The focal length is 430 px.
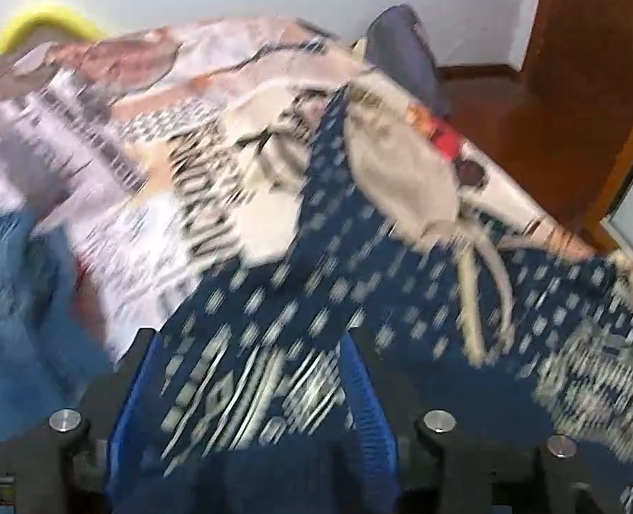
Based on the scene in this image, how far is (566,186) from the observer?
54.69 inches

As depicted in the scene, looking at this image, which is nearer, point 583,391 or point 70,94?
point 583,391

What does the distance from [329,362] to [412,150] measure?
30.3 cm

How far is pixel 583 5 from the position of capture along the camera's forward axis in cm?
137.4

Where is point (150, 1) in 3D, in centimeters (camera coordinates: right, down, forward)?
(-48.5, -78.2, 106.3)

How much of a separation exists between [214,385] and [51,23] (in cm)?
123.9

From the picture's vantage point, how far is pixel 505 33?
1.78 m

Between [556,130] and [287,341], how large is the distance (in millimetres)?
1881

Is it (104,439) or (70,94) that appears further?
(70,94)

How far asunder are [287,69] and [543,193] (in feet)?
3.81

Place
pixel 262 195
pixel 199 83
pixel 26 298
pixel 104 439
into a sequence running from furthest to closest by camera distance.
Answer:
pixel 199 83
pixel 262 195
pixel 26 298
pixel 104 439

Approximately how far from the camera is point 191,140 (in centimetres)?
47.7

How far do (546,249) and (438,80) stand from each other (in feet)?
4.11

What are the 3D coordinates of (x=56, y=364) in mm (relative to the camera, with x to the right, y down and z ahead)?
(-148, 66, 210)

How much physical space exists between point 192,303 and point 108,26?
119.3cm

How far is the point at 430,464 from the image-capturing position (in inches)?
2.87

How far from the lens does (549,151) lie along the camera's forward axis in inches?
60.72

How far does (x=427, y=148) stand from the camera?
49.3 cm

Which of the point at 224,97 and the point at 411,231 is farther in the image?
the point at 224,97

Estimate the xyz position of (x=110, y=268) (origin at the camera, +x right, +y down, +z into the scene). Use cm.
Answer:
(-18.1, 1.2, 34.8)

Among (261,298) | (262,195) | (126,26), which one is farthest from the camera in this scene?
(126,26)

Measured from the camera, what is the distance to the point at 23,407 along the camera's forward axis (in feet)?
0.61

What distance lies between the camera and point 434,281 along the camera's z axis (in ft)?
1.11
